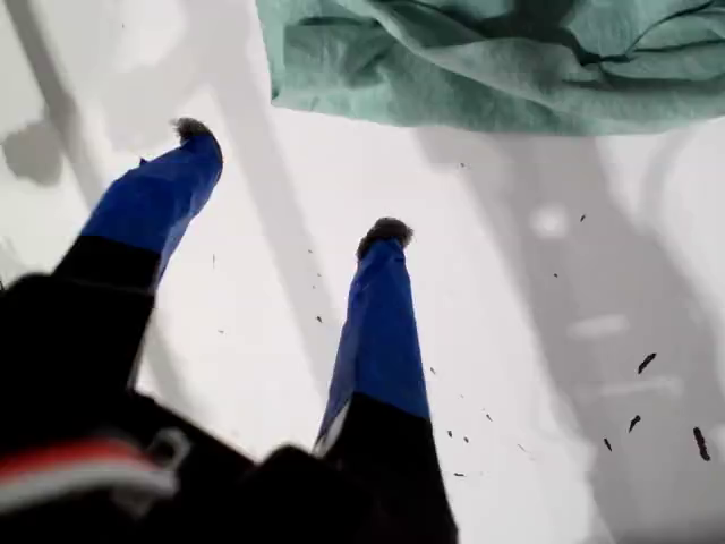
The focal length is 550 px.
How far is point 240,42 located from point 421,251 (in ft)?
0.447

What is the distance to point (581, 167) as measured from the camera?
21.6 centimetres

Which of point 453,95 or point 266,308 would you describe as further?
point 266,308

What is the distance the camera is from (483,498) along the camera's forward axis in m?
0.314

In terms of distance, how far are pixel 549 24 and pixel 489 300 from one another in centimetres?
11.9

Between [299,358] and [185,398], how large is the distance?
134mm

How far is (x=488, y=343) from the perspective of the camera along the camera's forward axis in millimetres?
272

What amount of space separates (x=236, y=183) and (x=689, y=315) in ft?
0.752

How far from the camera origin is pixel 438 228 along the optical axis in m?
0.259

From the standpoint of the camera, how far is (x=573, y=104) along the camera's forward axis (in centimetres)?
20.2

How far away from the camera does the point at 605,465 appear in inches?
10.48

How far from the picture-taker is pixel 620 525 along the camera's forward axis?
27.6 cm

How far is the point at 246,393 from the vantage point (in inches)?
15.27

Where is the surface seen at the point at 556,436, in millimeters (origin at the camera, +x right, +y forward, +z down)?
(97, 274, 81)

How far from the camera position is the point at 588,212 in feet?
0.727

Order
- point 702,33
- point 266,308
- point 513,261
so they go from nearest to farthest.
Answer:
point 702,33
point 513,261
point 266,308

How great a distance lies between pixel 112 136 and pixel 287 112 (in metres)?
0.139

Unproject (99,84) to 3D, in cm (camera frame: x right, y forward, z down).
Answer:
(-15.6, 33.7, -11.3)

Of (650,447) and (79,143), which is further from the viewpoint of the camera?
(79,143)

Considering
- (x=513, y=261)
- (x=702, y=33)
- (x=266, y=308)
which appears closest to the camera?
(x=702, y=33)

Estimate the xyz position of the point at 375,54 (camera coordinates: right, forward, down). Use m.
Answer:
(0.007, 0.241, -0.094)

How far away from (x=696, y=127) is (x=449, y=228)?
10.2 centimetres

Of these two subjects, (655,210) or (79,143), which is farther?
(79,143)
